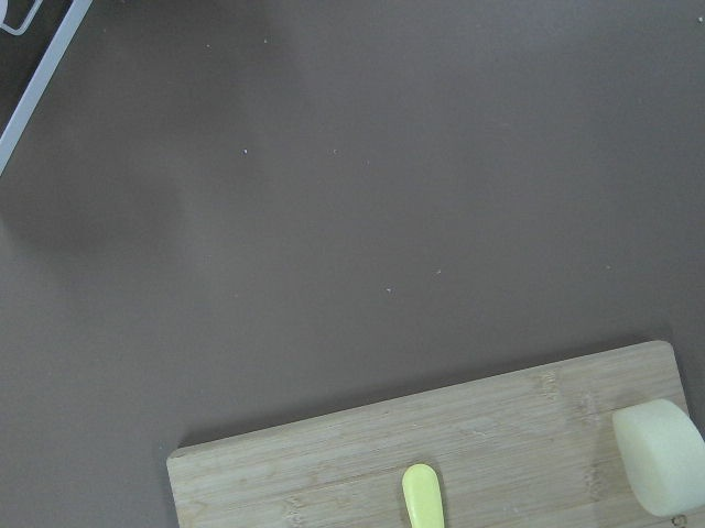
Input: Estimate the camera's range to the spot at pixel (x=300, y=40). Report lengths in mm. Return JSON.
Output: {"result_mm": 349}
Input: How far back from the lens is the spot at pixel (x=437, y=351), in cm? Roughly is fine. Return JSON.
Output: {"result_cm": 34}
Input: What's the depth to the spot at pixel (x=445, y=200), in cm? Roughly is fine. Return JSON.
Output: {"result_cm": 34}
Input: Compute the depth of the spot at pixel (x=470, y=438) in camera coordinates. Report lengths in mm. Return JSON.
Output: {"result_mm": 318}
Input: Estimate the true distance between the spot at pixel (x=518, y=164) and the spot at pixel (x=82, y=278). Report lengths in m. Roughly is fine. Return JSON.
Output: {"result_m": 0.30}
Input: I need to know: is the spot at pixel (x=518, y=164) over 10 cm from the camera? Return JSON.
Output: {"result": true}
